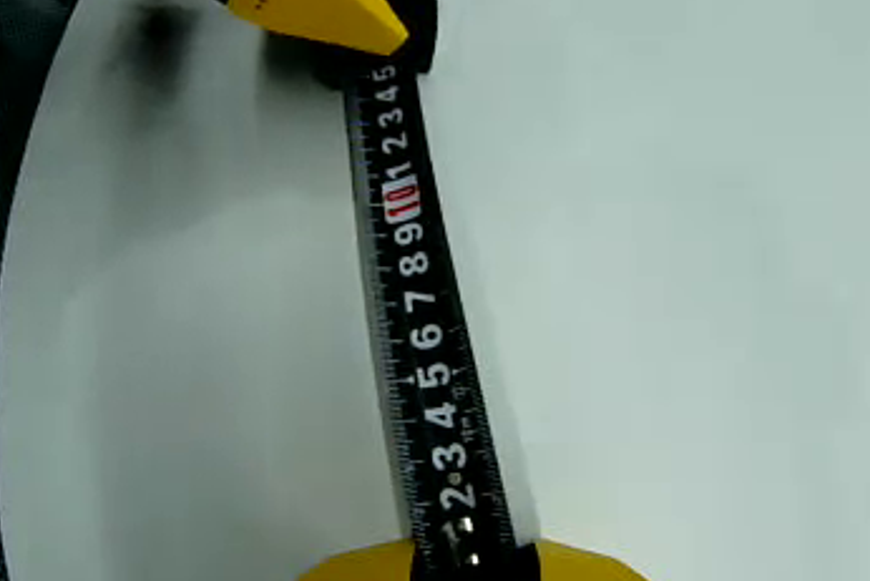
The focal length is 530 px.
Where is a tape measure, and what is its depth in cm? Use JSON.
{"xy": [446, 461], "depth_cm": 11.3}
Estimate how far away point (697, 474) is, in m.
0.13
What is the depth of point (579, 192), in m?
0.16
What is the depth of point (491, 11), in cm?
18.3
